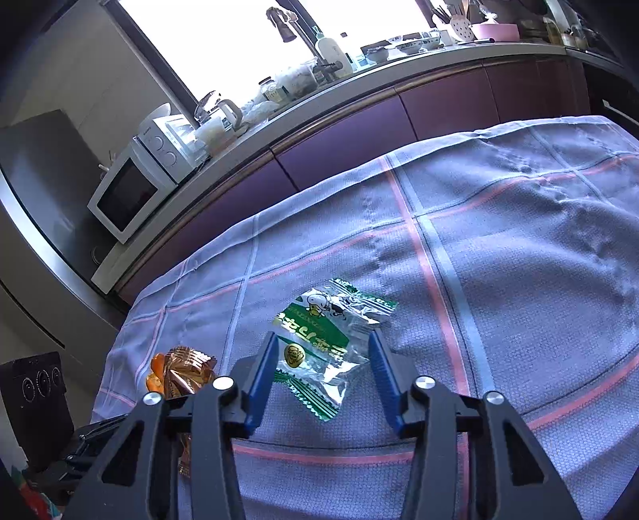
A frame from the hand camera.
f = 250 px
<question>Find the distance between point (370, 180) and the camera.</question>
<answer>I'd say 21.9 cm.</answer>
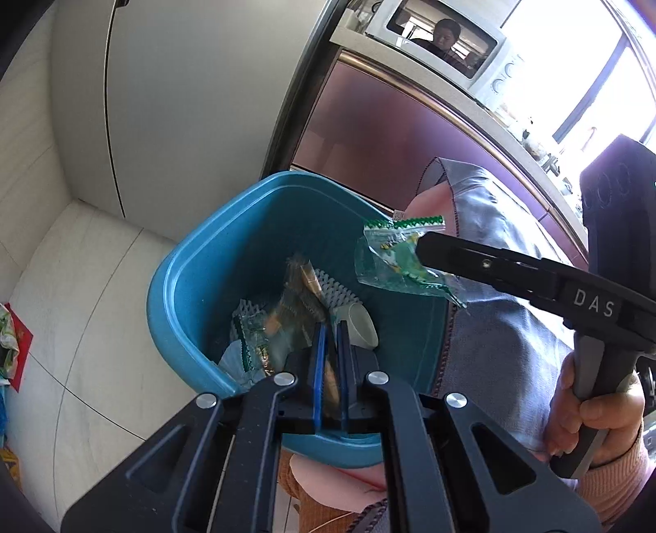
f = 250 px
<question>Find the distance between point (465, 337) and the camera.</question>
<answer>I'd say 15.3 cm.</answer>
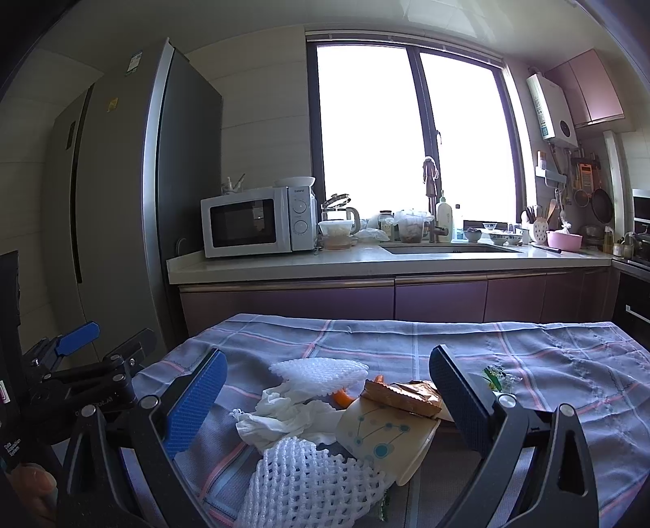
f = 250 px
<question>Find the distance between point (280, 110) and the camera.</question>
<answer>I'd say 109.7 cm.</answer>
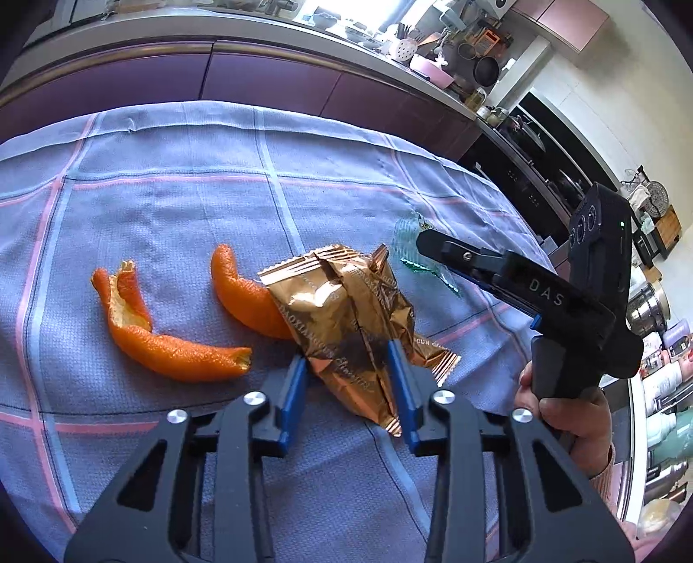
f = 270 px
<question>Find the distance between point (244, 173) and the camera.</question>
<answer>I'd say 17.2 cm.</answer>
